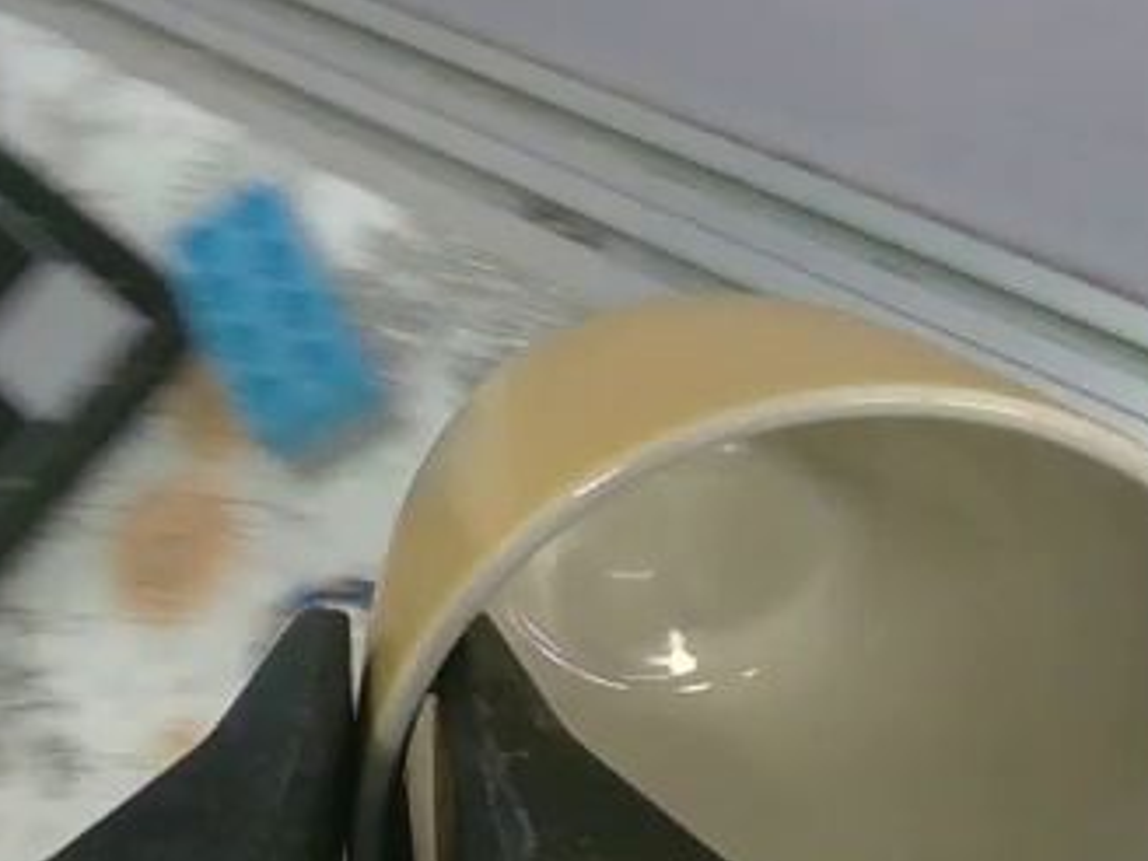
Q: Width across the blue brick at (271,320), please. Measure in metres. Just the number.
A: 0.034
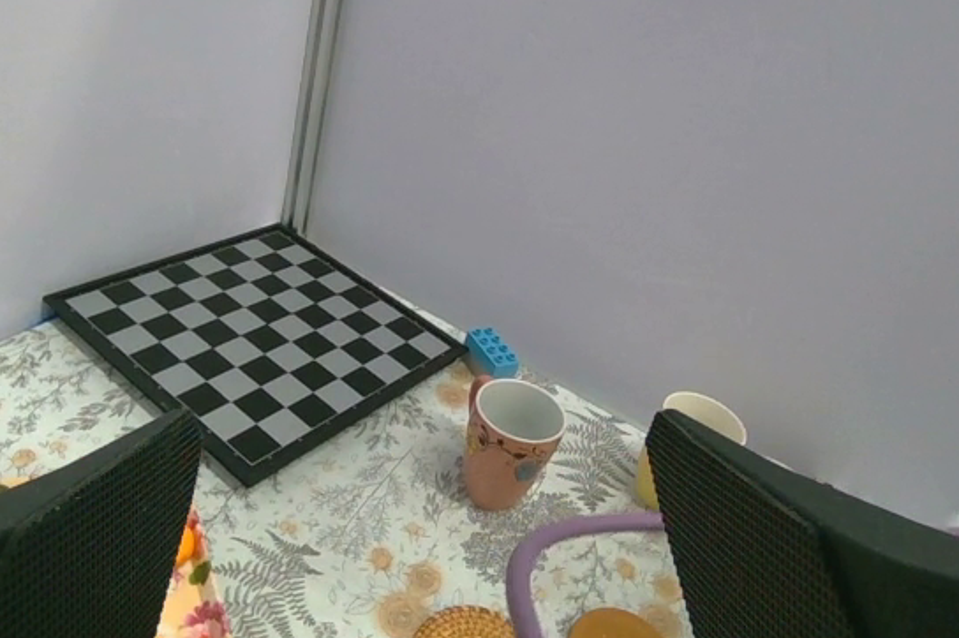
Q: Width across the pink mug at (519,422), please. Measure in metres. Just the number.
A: 0.077
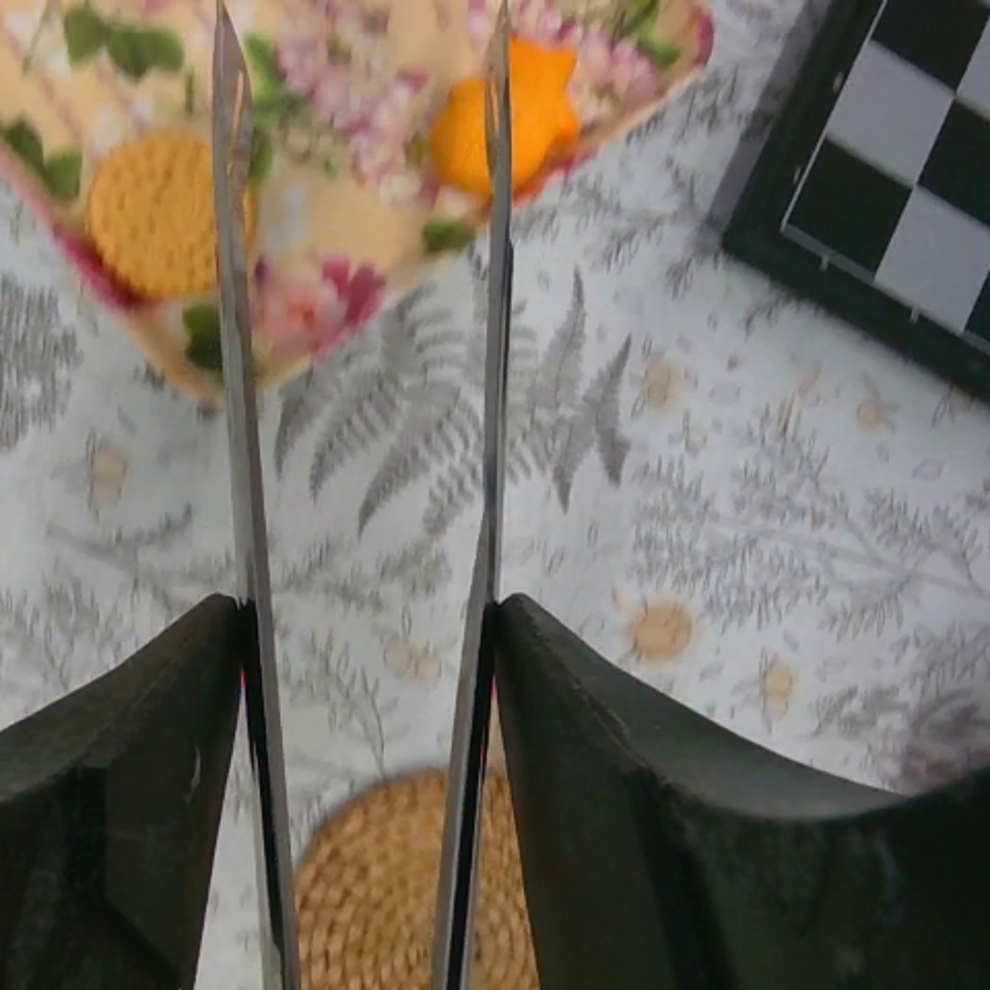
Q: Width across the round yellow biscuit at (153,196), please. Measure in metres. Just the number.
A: 0.036
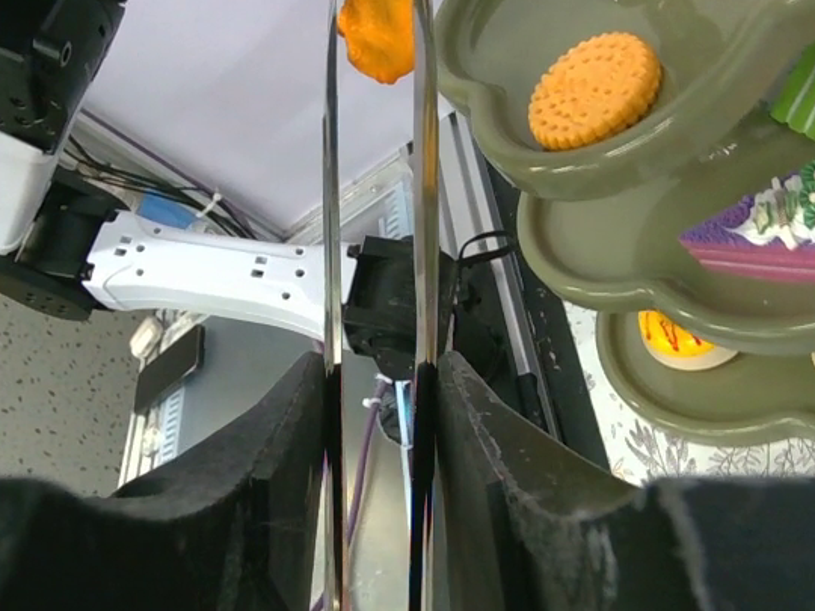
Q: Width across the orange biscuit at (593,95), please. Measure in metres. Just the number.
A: 0.047
